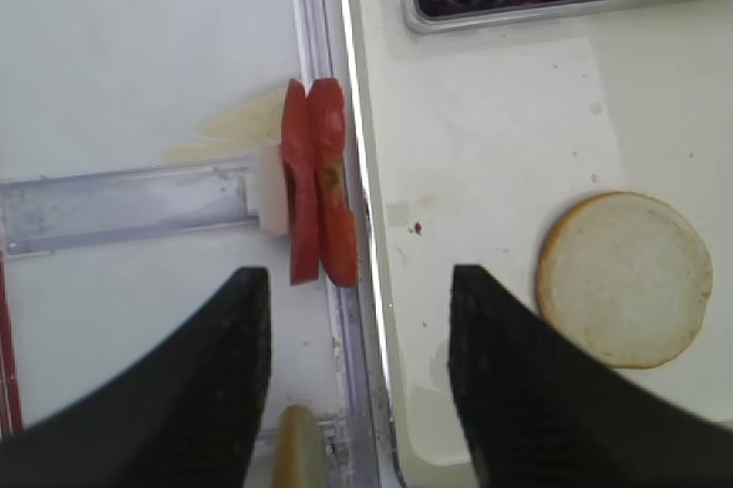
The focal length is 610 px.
The gripper needs to line up with the upright tomato slices located at (322, 183); what side-to-side move does that take? Answer: 14 mm left
What distance along the pointing axis separates the jaws from the upright tomato slices located at (322, 183)? Answer: about 130 mm
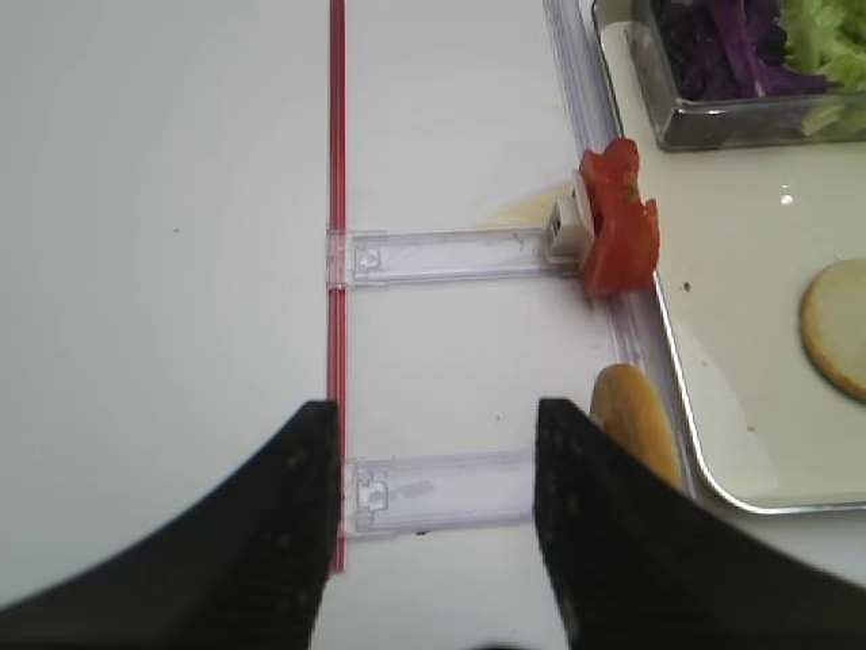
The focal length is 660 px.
The gripper needs to line up with the upright bun; what side-to-side move does that take? Answer: 83 mm right
What distance along the pointing axis separates the jaws from the upright bun? Answer: about 132 mm
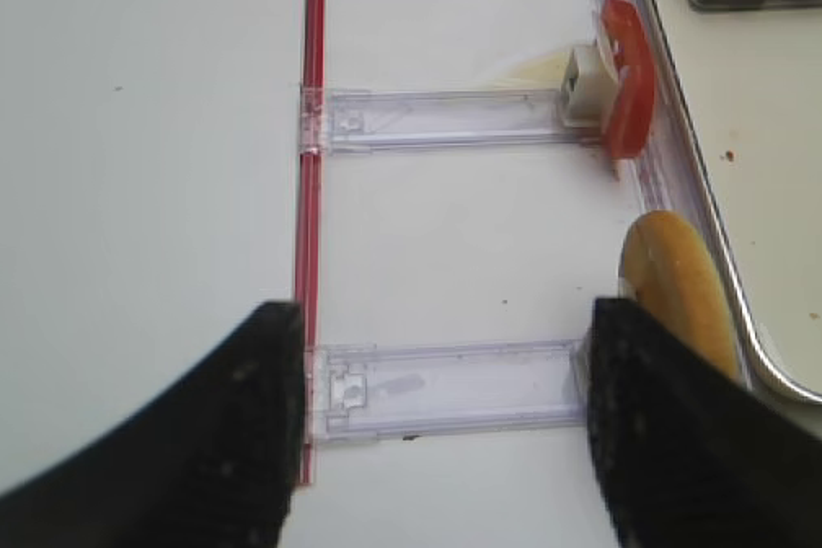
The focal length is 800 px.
The gripper needs to line up with the tomato slice located at (625, 100); what side-to-side move does that take? Answer: 83 mm right
What distance along the pointing axis separates the jaws from the tomato slice located at (625, 100)? Answer: about 245 mm
